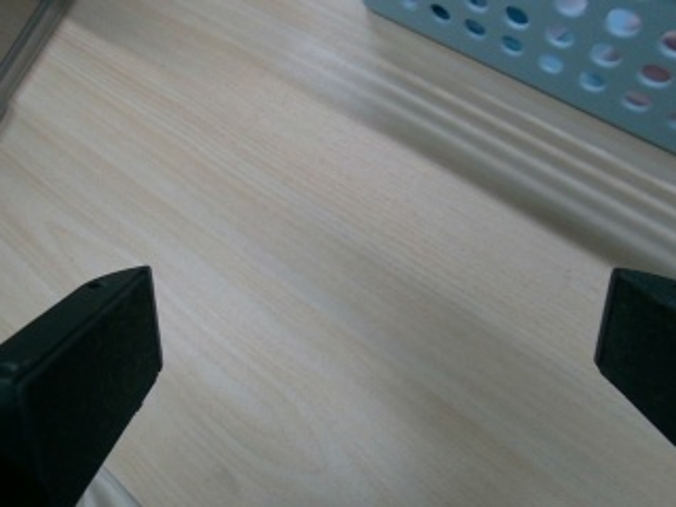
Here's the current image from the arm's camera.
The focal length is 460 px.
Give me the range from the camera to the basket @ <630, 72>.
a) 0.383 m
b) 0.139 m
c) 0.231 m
b) 0.139 m
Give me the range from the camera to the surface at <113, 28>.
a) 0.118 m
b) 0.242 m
b) 0.242 m
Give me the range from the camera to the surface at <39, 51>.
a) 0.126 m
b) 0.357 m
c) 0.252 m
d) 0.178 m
c) 0.252 m
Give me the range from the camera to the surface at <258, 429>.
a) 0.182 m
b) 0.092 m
a) 0.182 m
